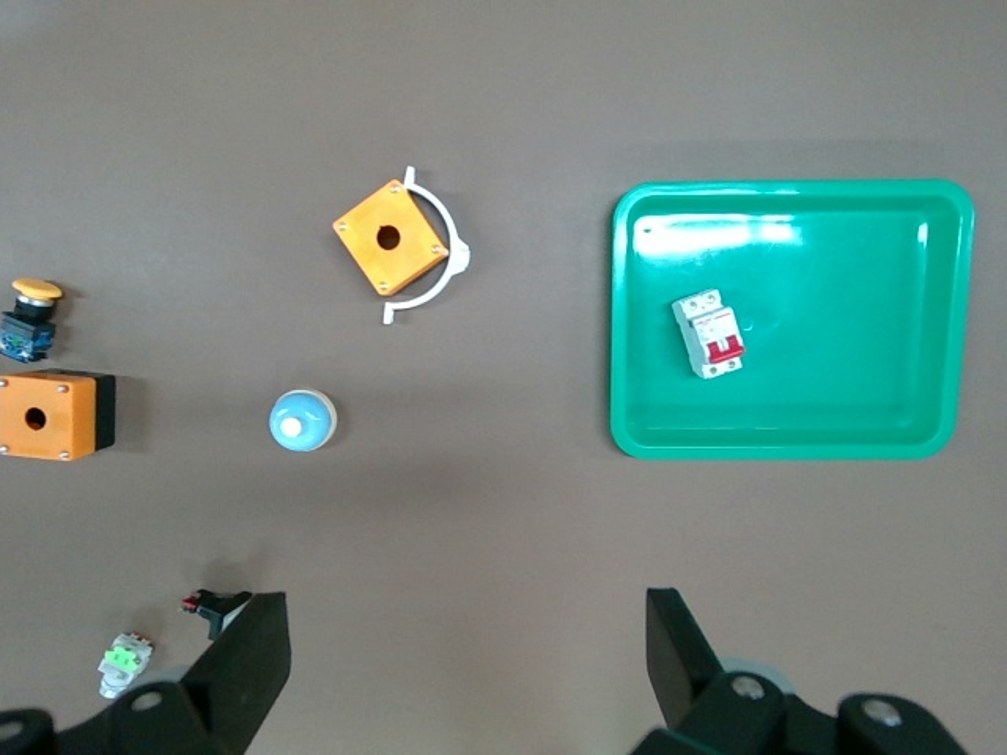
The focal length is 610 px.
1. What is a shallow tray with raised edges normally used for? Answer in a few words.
Holding or carrying items
2. Not the length, the width: how wide is the green tray at pixel 787,445?
Roughly 33.5 centimetres.
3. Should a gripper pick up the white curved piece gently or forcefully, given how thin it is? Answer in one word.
Gently
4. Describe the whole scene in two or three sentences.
Several small electrical-looking parts and orange box-like pieces are spread over a plain grey surface, along with a blue domed object and a white curved piece. A green tray on the right holds a white device with a red switch. Black gripper fingers reach in from the bottom edge.
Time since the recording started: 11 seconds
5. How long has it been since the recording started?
It has been 11 seconds since the recording started.
